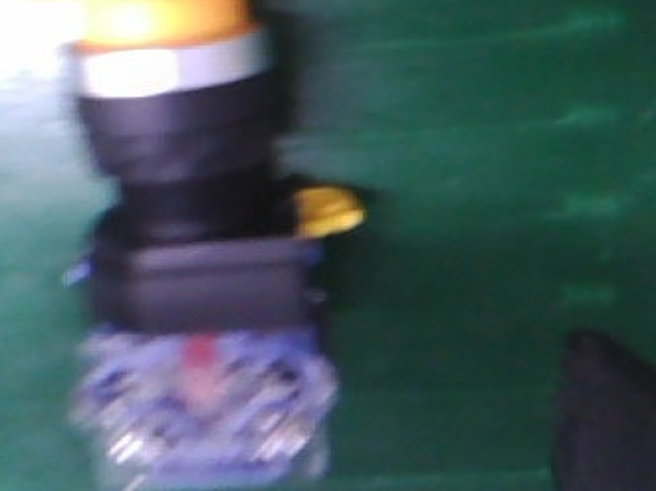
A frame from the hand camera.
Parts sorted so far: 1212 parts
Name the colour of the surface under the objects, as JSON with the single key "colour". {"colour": "green"}
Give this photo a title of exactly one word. Pushbutton
How far is the button @ (191, 214) laterally from where the fingertips are? Around 0.9 cm left.
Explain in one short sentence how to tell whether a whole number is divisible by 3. A whole number is divisible by 3 if the sum of its digits is divisible by 3.
In the gripper frame, where vertically is the button @ (191, 214) compared with the gripper's line of pointing? 0.3 cm up relative to the gripper axis.
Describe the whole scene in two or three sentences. A blurry push-button switch lies on its side on a green surface, with an orange cap at the top, a black body and a bluish, see-through block with metal terminals at the bottom. A small yellow tab sticks out from its right side. A dark shape, probably part of the gripper, shows at the lower right edge.
Distance the end effector must still advance to draw even with the button @ (191, 214)? About 5.2 cm along the axis.
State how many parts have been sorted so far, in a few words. 1212 parts
